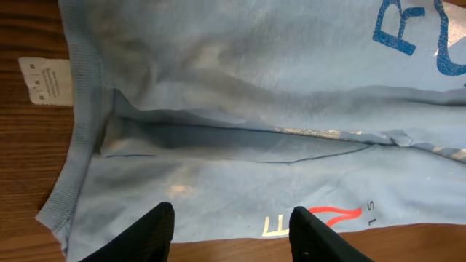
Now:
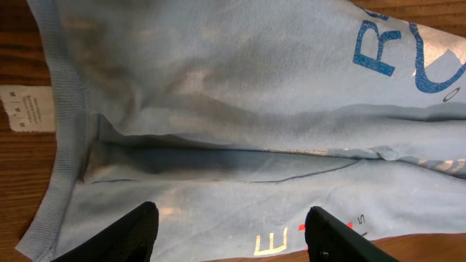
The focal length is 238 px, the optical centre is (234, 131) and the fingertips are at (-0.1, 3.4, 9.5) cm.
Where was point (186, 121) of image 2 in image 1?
[201, 97]
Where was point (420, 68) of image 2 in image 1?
[443, 47]
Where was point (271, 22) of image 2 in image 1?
out of view
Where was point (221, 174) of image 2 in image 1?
[233, 153]
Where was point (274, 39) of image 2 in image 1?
[292, 14]
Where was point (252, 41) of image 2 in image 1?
[269, 15]
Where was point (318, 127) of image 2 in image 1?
[333, 107]
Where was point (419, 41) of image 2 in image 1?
[443, 18]
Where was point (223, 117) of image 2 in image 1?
[237, 94]
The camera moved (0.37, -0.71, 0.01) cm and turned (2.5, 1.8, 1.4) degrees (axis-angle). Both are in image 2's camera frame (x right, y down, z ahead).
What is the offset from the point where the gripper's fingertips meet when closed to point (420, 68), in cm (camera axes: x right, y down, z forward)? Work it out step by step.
Same point in image 1: (443, 47)
Lens distortion: small
Without the rotation = (443, 47) rotated by (-2.5, -1.8, -1.4) degrees = (425, 56)
Disparity in y = 56 - 68 = -12 px
Pixels from centre = 56 - 131 = -75 px
Depth = (focal length × move down - pixels from centre × move ahead) / disparity = (238 × (-0.71) - (-75) × 0.01) / (-12) = (-168.98 - (-0.75)) / (-12) = -168.23 / (-12) = 14.0 cm
Right of the camera ≈ 11.1 cm
Down from the camera ≈ -3.8 cm
Offset = (right, down, depth) - fingertips = (11.1, -3.8, 14.0) - (-0.1, 3.4, 9.5) = (11.2, -7.2, 4.5) cm
Is that point where the fingertips would close? no
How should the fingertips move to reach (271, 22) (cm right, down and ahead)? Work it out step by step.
Same point in image 1: out of view, so can't triangulate
Depth ≈ 12.6 cm
Right of the camera = (x - centre x) × depth / focal length = (271 - 234) × 12.6 / 238 = 2.0 cm
Down from the camera = (y - centre y) × depth / focal length = (22 - 131) × 12.6 / 238 = -5.8 cm
Offset = (right, down, depth) - fingertips = (2.0, -5.8, 12.6) - (-0.1, 3.4, 9.5) = (2.1, -9.2, 3.1) cm
Is that point where the fingertips would close? no
